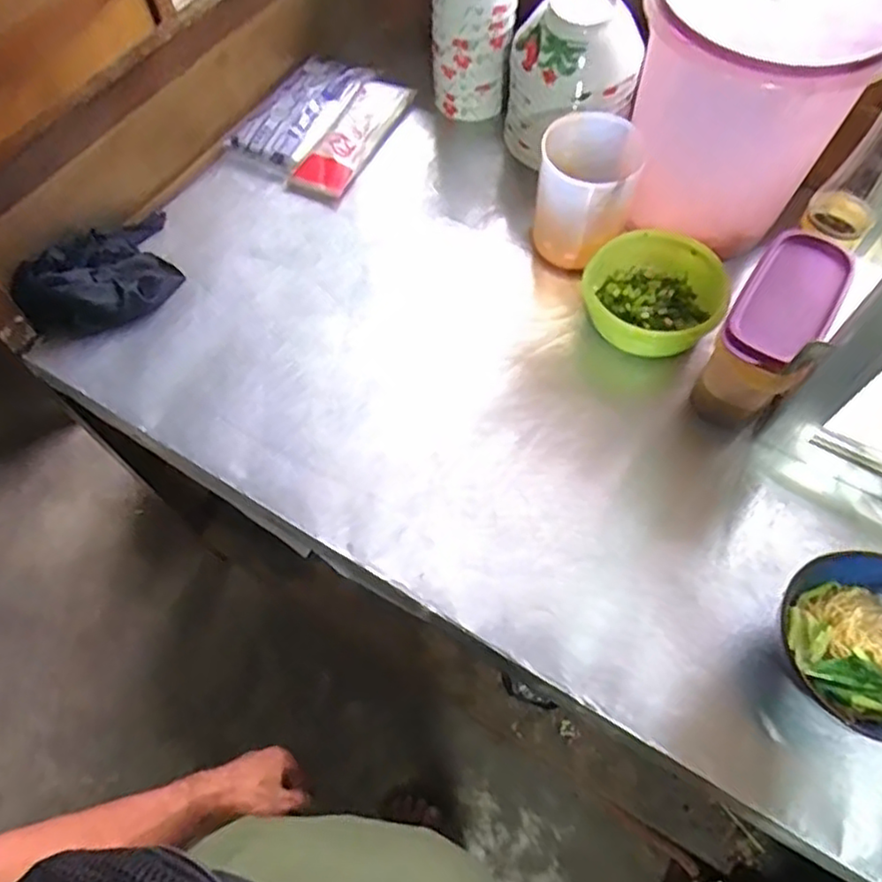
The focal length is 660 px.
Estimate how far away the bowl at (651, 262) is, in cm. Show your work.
Endpoints: (580, 291), (730, 291)
Physical size ≈ 17.7 cm
Size in pixels = 730 - 580 = 150 px
Distance from the camera = focal length × physical size / size in pixels = 660 × 17.7 / 150 = 77.9 cm
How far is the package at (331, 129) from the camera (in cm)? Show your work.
Endpoints: (373, 70), (288, 185)
Physical size ≈ 20.4 cm
Size in pixels = √((373 - 288)² + (185 - 70)²) = 143 px
Distance from the camera = focal length × physical size / size in pixels = 660 × 20.4 / 143 = 94.2 cm
